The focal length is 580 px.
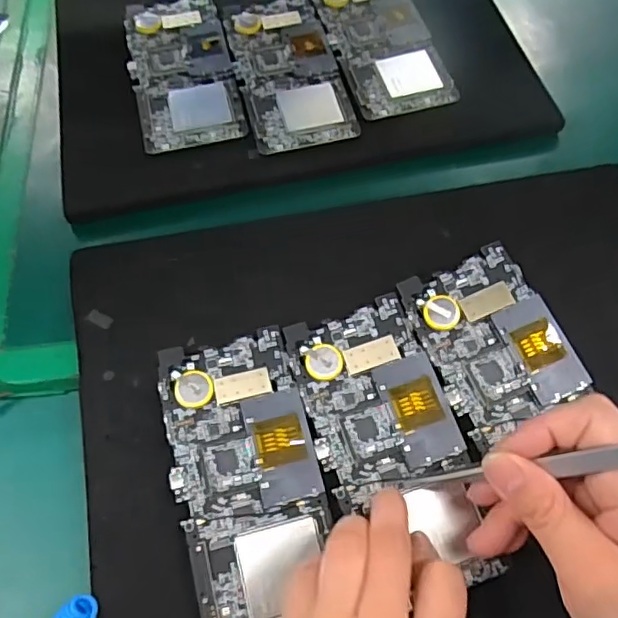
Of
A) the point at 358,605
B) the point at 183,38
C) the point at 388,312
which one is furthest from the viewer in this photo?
the point at 183,38

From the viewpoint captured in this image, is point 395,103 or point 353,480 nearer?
point 353,480

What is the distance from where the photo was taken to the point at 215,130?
0.406m

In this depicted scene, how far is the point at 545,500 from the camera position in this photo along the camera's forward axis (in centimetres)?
22.8

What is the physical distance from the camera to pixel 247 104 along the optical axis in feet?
1.362

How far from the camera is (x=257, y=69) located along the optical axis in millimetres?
429

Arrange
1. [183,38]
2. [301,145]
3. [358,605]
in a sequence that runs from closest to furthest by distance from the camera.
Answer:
[358,605] → [301,145] → [183,38]

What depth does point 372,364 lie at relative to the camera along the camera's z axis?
0.320m

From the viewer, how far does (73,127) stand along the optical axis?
41.1 cm

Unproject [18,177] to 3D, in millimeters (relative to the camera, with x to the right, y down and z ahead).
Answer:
(-199, -90, 407)

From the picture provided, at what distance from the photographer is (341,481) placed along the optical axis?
301 mm

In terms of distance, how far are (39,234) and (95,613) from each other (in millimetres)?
234

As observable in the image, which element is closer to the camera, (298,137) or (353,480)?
(353,480)

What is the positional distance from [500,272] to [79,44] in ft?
1.147

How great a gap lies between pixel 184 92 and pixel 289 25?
9.8cm

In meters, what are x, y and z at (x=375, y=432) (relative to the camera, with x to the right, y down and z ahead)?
(0.036, 0.066, 0.310)

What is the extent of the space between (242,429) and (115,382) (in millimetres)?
78

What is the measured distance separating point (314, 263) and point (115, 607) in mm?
211

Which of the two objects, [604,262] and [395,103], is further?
[395,103]

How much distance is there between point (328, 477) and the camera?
0.991 ft

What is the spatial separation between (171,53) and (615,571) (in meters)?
0.420

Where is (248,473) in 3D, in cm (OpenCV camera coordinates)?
(-3.1, 8.6, 30.2)

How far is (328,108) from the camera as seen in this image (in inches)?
16.16
